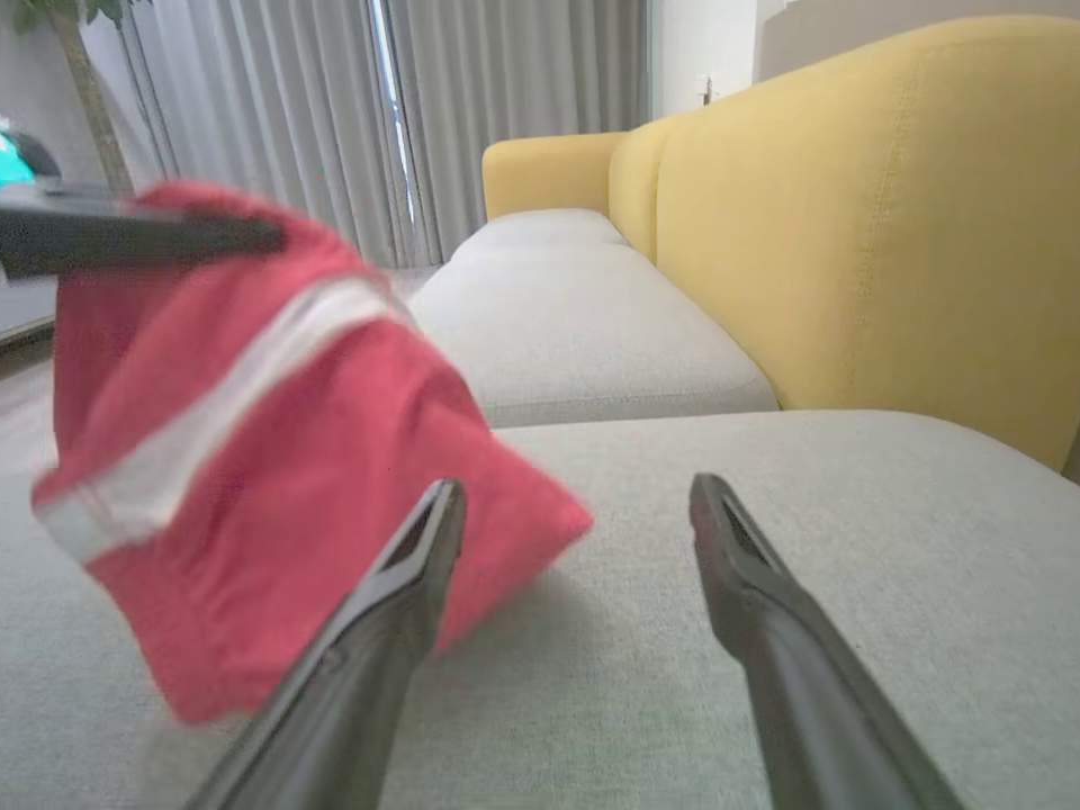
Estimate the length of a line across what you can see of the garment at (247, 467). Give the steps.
True span ≈ 13.0 cm
Opposite edges: (108, 590), (411, 324)
Span in the image = √((411 − 108)² + (590 − 324)²) = 403 px
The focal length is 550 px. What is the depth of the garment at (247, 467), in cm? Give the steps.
Depth = focal length × true span ÷ span in the image = 550 × 13.0 ÷ 403 = 17.7 cm
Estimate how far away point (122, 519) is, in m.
0.169
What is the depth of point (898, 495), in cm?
33.6
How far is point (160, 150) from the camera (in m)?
3.229
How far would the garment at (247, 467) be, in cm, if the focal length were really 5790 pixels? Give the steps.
Depth = focal length × true span ÷ span in the image = 5790 × 13.0 ÷ 403 = 186.8 cm
